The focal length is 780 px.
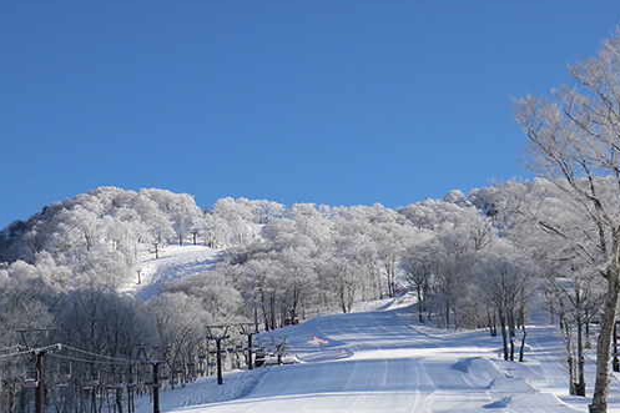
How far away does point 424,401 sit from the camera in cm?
3761

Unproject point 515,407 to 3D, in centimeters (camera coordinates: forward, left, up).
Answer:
(3022, -789, -777)

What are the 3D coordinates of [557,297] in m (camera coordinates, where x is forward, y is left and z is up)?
(43.71, -13.61, -5.09)

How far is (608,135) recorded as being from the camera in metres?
18.2

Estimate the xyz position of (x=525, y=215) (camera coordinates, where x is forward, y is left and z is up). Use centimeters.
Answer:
(1937, -525, -24)

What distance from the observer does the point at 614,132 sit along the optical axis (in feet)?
59.4

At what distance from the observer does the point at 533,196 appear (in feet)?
69.4

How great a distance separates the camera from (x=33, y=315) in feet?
213

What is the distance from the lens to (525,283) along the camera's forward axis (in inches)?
3125

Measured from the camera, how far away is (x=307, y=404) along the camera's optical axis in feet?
130

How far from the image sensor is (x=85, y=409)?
7770cm

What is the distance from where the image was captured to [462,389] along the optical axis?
44.4 meters
